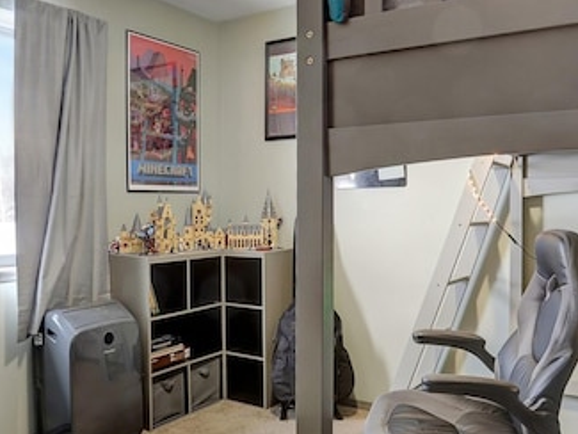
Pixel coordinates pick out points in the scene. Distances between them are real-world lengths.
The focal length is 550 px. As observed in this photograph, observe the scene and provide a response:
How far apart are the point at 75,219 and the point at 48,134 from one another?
431mm

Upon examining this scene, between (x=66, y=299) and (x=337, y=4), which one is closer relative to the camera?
(x=337, y=4)

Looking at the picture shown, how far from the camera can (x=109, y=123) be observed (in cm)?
301

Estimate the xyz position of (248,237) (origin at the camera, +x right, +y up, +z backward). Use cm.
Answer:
(-25, -12, -338)

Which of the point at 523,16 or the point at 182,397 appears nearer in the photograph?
the point at 523,16

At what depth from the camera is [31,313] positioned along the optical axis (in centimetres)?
258

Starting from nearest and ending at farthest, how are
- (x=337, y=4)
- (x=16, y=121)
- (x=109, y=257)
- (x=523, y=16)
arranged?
(x=523, y=16) < (x=337, y=4) < (x=16, y=121) < (x=109, y=257)

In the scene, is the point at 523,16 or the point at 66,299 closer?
the point at 523,16

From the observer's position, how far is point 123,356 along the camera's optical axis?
8.81 ft

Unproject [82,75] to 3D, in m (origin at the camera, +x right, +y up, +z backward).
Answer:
(-1.04, 0.71, -2.76)

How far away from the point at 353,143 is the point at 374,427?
1.04 meters

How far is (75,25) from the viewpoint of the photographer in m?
2.73

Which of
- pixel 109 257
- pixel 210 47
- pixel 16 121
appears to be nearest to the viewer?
pixel 16 121

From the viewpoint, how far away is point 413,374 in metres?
2.78

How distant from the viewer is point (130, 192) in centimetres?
313

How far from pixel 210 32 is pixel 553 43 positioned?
3.20 metres

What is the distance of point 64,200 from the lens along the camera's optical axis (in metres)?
2.68

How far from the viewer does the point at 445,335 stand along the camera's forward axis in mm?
2049

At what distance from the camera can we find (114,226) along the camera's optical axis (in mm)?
3052

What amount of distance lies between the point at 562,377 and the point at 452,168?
164cm

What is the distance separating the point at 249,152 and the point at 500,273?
5.62ft

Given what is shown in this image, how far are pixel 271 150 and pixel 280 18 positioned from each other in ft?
2.70

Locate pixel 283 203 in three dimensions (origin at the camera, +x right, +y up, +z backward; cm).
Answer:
(-3, 9, -347)
